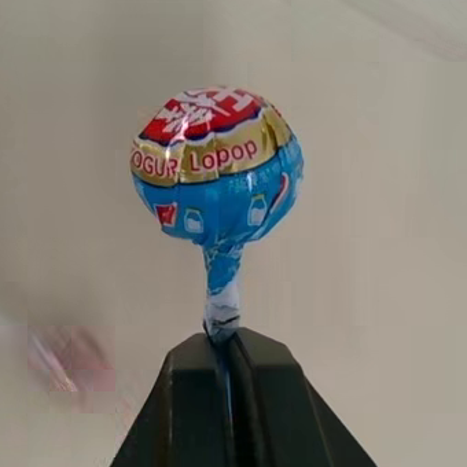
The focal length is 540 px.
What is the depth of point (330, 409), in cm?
7.4
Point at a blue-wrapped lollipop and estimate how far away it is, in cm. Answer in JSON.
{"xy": [214, 165], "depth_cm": 8.8}
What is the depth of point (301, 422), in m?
0.069
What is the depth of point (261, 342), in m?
0.089
